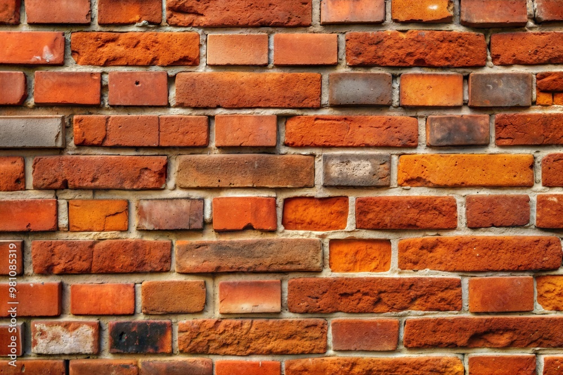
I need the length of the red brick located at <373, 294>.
273 mm.

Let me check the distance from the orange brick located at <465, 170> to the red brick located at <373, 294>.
246 mm.

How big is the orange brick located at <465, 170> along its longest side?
212 mm.

